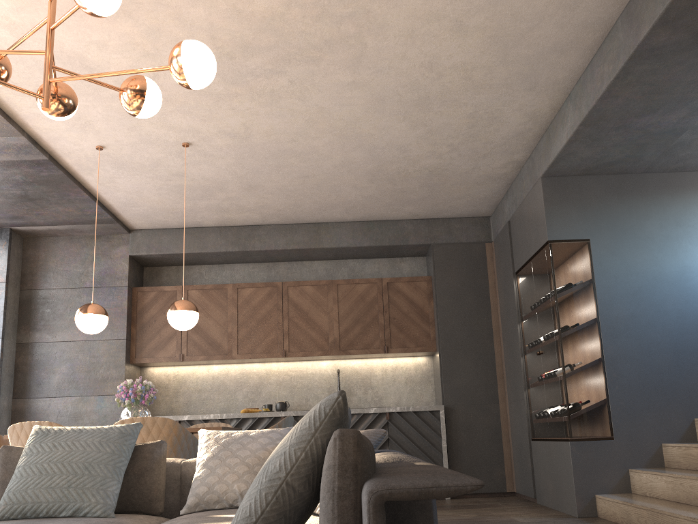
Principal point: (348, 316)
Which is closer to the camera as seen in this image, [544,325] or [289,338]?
[544,325]

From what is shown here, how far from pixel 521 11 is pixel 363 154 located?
195 cm

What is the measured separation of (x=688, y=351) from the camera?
15.7 ft

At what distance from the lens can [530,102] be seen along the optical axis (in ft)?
14.7

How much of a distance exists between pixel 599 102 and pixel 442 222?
2.93m

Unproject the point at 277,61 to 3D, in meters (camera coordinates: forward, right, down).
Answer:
(3.88, -0.46, -1.65)

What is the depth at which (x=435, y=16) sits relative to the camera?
3.52m

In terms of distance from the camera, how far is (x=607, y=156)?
475cm

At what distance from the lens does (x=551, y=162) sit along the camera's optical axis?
483cm

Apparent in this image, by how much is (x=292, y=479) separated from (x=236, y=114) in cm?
364

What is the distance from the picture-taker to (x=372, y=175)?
5639 mm

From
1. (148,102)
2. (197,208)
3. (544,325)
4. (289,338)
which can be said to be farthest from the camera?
(289,338)

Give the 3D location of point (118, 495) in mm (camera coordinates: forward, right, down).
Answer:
(2757, -1053, 813)

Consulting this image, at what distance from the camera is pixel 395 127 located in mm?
4779

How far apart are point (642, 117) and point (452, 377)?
3186mm

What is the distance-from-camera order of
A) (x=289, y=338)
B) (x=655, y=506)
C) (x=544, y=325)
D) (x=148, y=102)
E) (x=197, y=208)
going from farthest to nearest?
(x=289, y=338), (x=197, y=208), (x=544, y=325), (x=655, y=506), (x=148, y=102)

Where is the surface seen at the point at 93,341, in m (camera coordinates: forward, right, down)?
(6.55, -2.78, 0.26)

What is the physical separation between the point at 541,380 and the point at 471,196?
2.07 m

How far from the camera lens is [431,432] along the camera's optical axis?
20.6 ft

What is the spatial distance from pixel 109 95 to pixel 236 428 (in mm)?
2544

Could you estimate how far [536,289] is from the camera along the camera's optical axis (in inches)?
210

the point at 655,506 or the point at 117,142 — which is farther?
the point at 117,142

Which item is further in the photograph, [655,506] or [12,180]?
[12,180]
